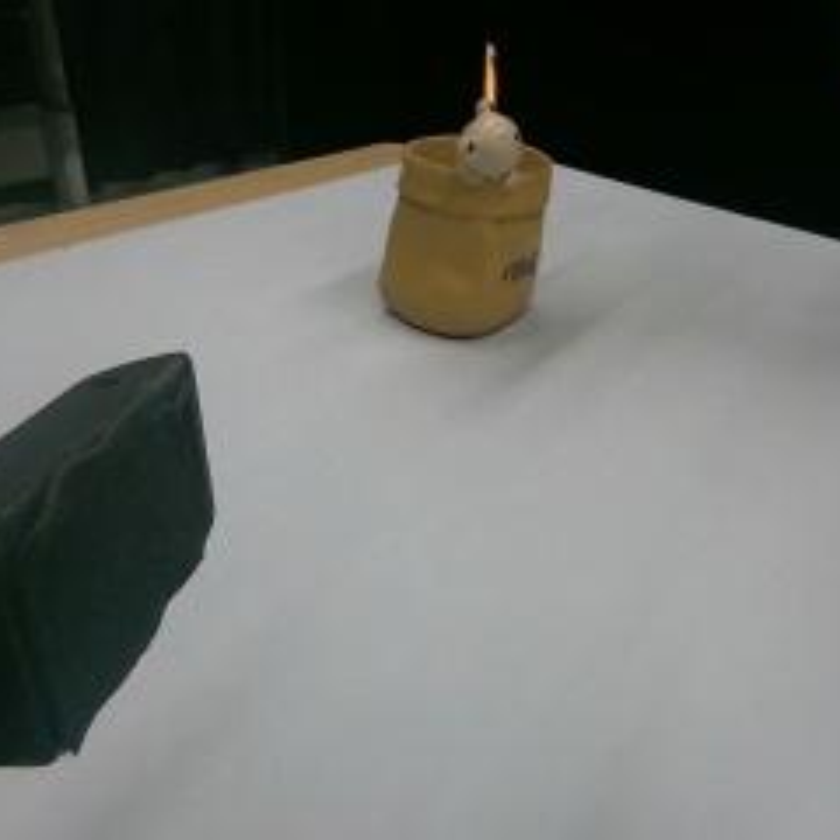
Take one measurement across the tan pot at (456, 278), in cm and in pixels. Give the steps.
Actual size ≈ 7.4 cm
Edges: (389, 224), (541, 251)
Apparent size = √((541 - 389)² + (251 - 224)²) = 154 px
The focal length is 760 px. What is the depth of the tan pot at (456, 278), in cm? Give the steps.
Distance = focal length × actual size / apparent size = 760 × 7.4 / 154 = 36.5 cm
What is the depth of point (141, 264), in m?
0.401
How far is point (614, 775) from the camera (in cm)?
18.9
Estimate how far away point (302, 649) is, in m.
0.209
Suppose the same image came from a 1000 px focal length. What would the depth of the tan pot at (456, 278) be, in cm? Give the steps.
Distance = focal length × actual size / apparent size = 1000 × 7.4 / 154 = 48.1 cm
